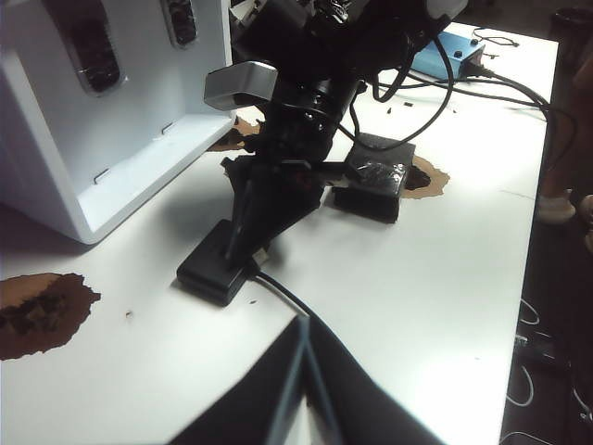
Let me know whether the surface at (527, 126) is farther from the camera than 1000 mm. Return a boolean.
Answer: false
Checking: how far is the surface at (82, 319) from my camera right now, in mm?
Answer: It's 337 mm away.
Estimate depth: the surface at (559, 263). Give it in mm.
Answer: It's 1355 mm away.
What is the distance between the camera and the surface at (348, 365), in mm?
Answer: About 77 mm.
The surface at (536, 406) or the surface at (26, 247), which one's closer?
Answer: The surface at (26, 247) is the nearer one.
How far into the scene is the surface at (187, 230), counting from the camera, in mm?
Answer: 406 mm.
